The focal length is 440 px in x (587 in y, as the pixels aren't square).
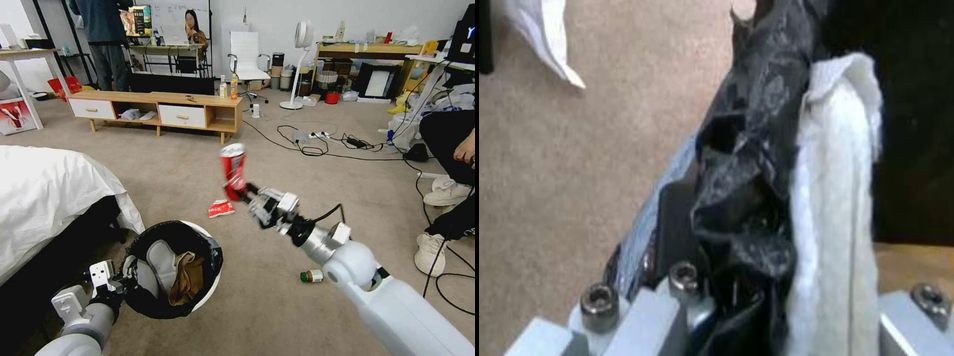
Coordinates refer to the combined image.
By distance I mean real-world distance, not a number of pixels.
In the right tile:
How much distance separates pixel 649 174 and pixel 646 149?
42mm

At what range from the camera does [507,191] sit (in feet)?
1.829

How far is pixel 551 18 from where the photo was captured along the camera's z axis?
2.039 ft

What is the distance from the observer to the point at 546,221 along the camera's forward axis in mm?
556

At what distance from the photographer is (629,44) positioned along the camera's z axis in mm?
793

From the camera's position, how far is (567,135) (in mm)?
639

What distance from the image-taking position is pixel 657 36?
2.736ft

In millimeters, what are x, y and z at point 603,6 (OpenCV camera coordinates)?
(-216, -246, 826)

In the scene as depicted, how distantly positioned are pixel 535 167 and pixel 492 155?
0.188 feet

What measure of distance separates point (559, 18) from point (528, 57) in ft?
0.301

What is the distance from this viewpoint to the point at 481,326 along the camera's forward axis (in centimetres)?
46.5

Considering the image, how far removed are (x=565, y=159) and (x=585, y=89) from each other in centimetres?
12.2

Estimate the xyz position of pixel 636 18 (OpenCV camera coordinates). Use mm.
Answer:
(-155, -233, 841)

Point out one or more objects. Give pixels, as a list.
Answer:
- black bag (764,152)
- white tissue (836,233)

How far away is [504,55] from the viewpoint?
674mm
